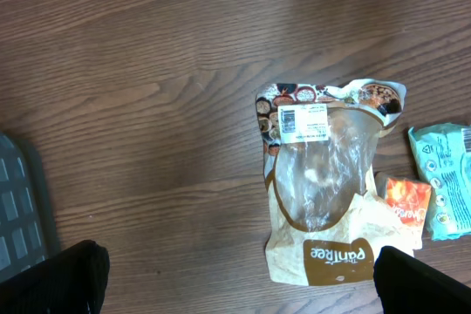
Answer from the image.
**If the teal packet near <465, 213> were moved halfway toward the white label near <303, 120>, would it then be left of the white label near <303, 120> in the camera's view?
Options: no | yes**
no

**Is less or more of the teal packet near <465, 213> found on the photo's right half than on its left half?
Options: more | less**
more

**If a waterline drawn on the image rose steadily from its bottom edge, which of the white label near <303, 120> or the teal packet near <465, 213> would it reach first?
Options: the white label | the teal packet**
the teal packet

